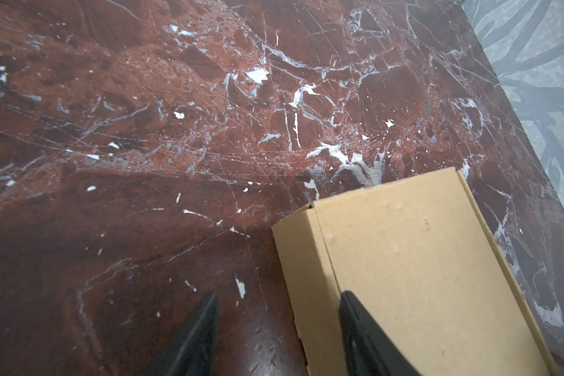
<question>how far the cardboard box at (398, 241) from gripper fingers
Use millimetres. A rough figure will do. Just the number.</question>
<answer>75</answer>
